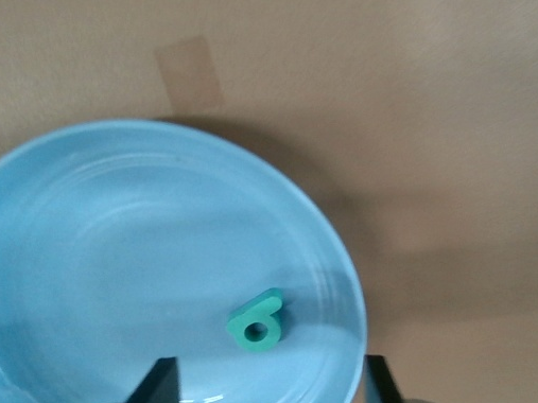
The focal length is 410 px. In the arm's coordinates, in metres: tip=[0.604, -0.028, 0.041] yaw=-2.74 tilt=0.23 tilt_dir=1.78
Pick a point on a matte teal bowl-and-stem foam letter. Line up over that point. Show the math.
Matte teal bowl-and-stem foam letter: at (258, 321)
Going straight down, the gripper lands at: (280, 319)
Offset right in the picture ≈ -0.011 m
Offset up in the picture ≈ -0.001 m
Picture right, in the arm's axes = (cos(yaw), sin(yaw)) = (cos(-2.74), sin(-2.74)) = (-0.920, -0.391)
Picture up, in the arm's axes = (-sin(yaw), cos(yaw)) = (0.391, -0.920)
Move = offset right · picture right + offset up · picture up = -0.011 · (-0.920, -0.391) + (-0.001) · (0.391, -0.920) = (0.010, 0.005) m
Target = tip + move = (0.604, -0.028) + (0.010, 0.005) = (0.614, -0.023) m
Length of the move = √(0.010² + 0.005²) = 0.011 m
Lined up before moving (within 0.02 m)? 0.011 < 0.02, so yes
